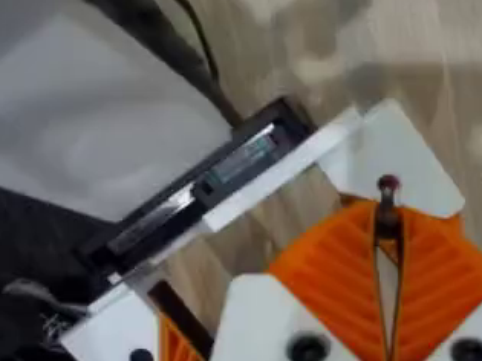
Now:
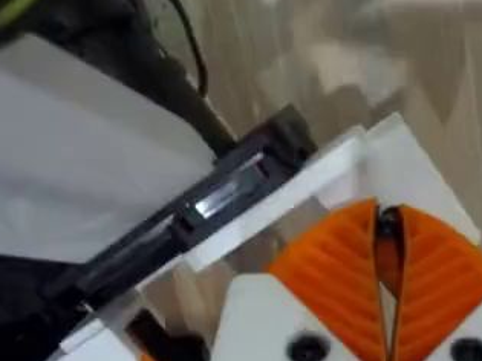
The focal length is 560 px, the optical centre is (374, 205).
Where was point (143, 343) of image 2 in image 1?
[163, 307]
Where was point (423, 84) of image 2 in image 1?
[405, 93]
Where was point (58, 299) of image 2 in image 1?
[92, 256]
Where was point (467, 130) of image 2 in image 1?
[446, 134]
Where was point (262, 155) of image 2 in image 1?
[273, 126]
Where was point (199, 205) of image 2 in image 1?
[218, 170]
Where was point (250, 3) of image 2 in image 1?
[247, 22]
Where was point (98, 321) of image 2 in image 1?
[124, 285]
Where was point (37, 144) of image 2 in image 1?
[102, 91]
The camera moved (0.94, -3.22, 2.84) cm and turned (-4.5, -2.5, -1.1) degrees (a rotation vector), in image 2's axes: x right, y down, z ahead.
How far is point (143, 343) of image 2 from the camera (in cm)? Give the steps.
In image 1: (163, 307)
Lens distortion: small
With the camera's turn undone = (163, 307) rotated by (4.5, 2.5, 1.1) degrees = (191, 257)
Shift in y = 257 - 343 = -86 px
Pixels from centre = 257 - 205 = 52 px
Depth = (focal length * move down - pixels from centre * move ahead) / shift = (560 * (-3.22) - 52 * 2.84) / (-86) = (-1803.2 - 147.68) / (-86) = -1950.88 / (-86) = 22.7 cm
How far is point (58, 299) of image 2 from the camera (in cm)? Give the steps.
In image 1: (92, 256)
Lens distortion: small
With the camera's turn undone = (92, 256) rotated by (4.5, 2.5, 1.1) degrees = (122, 206)
Shift in y = 206 - 299 = -93 px
Pixels from centre = 206 - 205 = 1 px
Depth = (focal length * move down - pixels from centre * move ahead) / shift = (560 * (-3.22) - 1 * 2.84) / (-93) = (-1803.2 - 2.84) / (-93) = -1806.04 / (-93) = 19.4 cm
